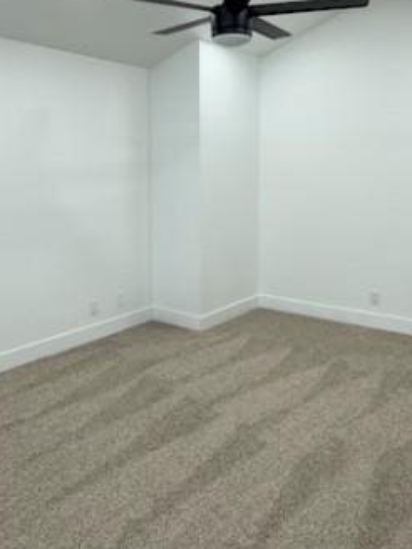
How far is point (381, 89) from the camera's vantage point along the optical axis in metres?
4.76

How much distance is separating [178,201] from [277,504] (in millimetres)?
3075

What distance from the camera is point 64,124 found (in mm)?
4300

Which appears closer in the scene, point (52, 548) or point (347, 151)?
point (52, 548)

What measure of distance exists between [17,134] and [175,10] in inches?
60.5

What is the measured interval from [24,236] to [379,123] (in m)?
3.30

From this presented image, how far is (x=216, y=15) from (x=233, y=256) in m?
3.01

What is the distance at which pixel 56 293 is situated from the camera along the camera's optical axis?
4.49 metres

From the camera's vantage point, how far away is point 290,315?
559cm

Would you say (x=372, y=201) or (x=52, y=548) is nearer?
(x=52, y=548)

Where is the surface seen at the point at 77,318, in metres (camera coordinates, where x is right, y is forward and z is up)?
(-1.12, 4.71, -0.35)

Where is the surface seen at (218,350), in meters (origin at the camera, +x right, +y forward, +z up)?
(0.10, 4.54, -0.60)

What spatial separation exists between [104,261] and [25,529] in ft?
9.08

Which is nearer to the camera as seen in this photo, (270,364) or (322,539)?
(322,539)

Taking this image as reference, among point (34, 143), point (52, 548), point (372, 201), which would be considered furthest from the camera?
point (372, 201)

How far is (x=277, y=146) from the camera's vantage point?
5435 millimetres

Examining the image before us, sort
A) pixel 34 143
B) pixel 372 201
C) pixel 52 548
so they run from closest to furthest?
pixel 52 548
pixel 34 143
pixel 372 201

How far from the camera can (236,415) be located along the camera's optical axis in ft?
11.2

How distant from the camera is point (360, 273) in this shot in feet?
17.0

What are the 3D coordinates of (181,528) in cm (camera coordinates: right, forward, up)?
(-11, 240, -105)

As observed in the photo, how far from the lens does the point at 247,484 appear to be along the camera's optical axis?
8.89ft

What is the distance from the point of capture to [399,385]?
3867mm

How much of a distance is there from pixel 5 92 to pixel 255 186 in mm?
2702
